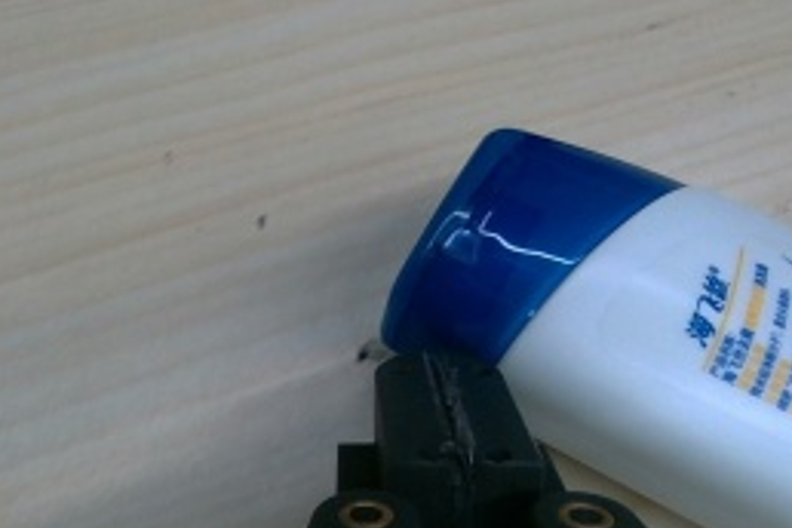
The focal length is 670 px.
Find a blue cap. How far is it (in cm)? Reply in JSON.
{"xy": [544, 198], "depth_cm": 11.3}
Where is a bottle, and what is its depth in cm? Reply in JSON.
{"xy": [768, 385], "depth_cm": 10.3}
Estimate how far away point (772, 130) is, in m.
0.161
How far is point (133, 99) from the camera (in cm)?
15.3
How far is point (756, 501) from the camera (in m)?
0.108
